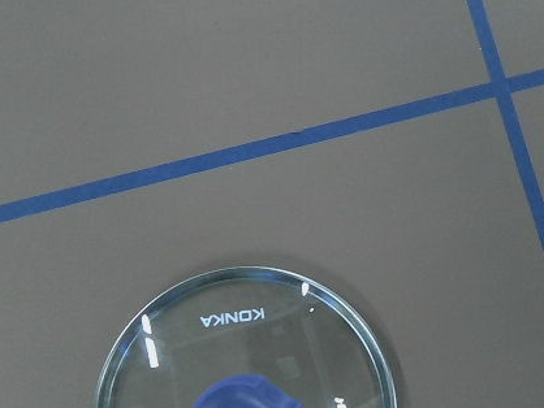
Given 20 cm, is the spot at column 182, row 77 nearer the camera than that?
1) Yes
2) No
2
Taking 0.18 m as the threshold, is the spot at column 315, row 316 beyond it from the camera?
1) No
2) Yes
2
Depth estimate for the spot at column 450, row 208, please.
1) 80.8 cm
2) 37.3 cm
2
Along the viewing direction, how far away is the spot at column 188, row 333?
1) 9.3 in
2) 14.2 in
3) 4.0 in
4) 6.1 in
2
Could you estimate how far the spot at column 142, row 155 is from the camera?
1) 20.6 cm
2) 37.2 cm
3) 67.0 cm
2
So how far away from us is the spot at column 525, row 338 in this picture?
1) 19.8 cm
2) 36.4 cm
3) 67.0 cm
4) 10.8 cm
2
